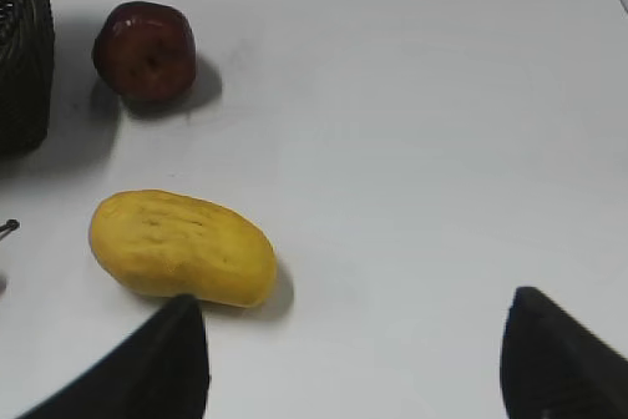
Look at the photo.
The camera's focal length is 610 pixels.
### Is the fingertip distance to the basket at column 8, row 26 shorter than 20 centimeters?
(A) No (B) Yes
(A) No

